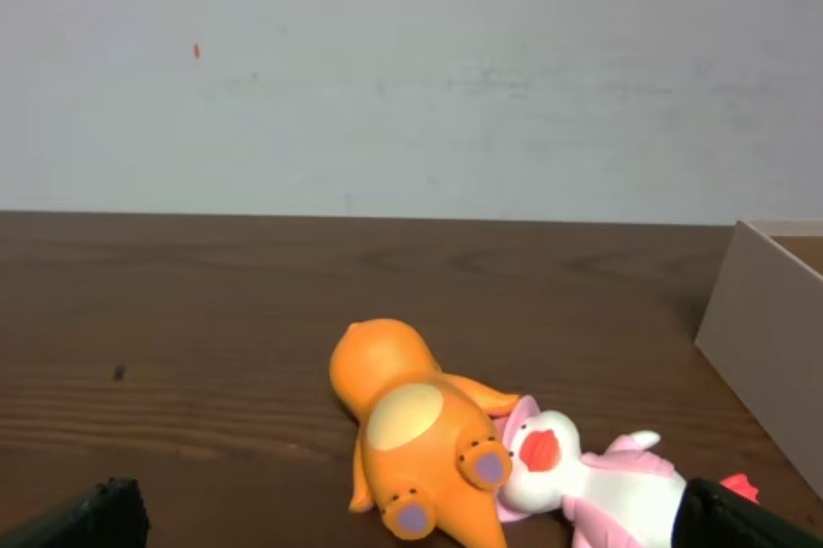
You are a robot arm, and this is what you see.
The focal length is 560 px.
Question: When pixel columns are numbered from the right, which object has the smaller column index, the orange toy at x=433, y=464 or the white duck toy at x=616, y=490?
Answer: the white duck toy

Question: Is this statement false or true: the orange toy at x=433, y=464 is not to the right of the white duck toy at x=616, y=490?
Answer: true

